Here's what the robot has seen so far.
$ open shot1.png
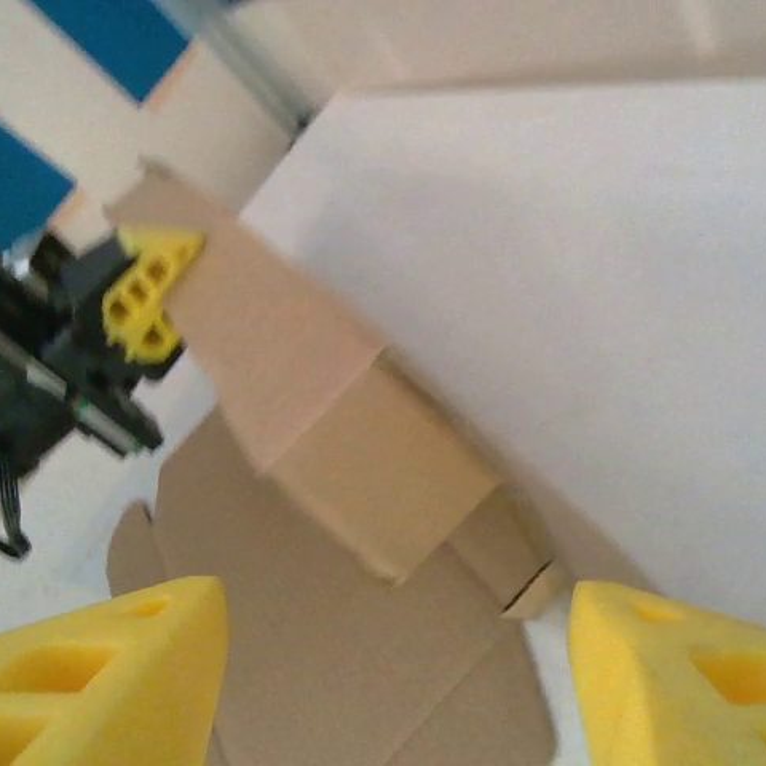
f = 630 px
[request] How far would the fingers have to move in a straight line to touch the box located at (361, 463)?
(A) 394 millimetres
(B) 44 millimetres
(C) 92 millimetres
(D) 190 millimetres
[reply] (C) 92 millimetres
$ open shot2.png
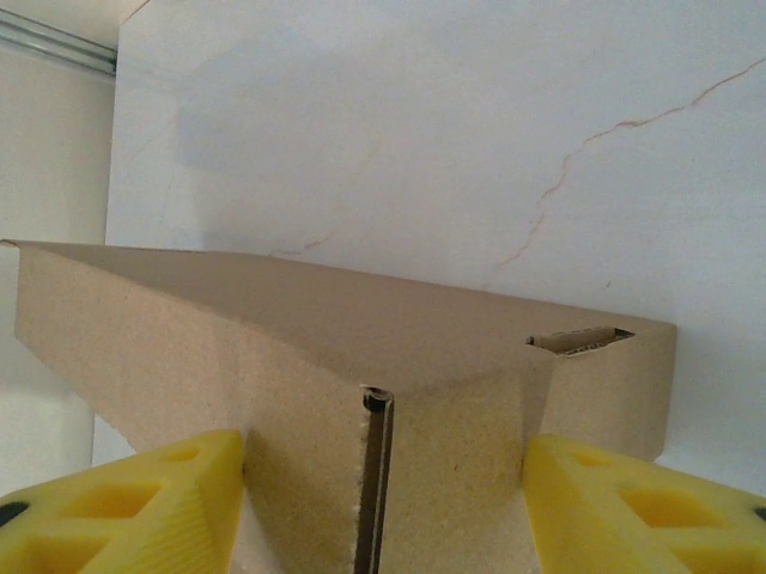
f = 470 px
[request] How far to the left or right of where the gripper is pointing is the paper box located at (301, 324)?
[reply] Left 20 millimetres
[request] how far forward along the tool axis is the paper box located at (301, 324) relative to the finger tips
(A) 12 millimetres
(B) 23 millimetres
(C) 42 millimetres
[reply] (B) 23 millimetres
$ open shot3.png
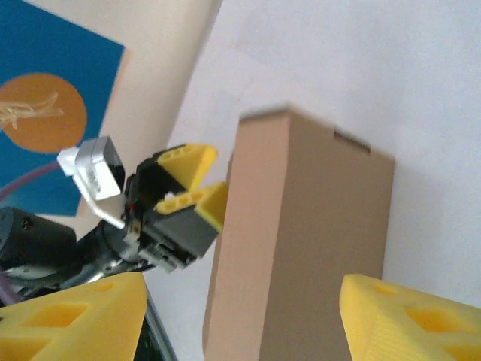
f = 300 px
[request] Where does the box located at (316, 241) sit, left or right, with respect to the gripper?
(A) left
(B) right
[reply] (B) right
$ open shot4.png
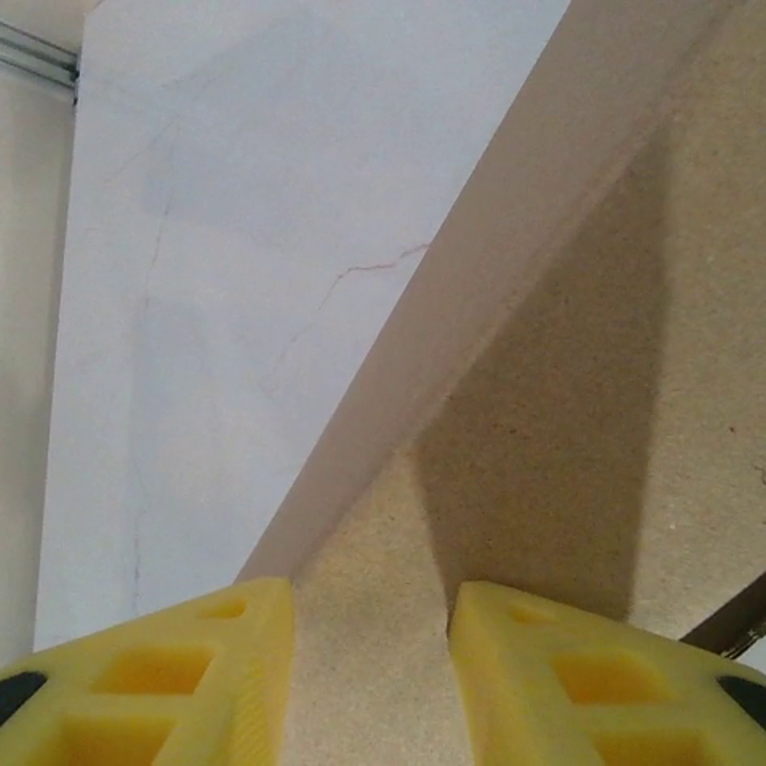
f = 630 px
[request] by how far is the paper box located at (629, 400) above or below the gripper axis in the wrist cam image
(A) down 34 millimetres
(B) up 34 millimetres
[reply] (B) up 34 millimetres
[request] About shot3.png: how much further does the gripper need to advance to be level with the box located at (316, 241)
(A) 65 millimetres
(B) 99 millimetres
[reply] (B) 99 millimetres
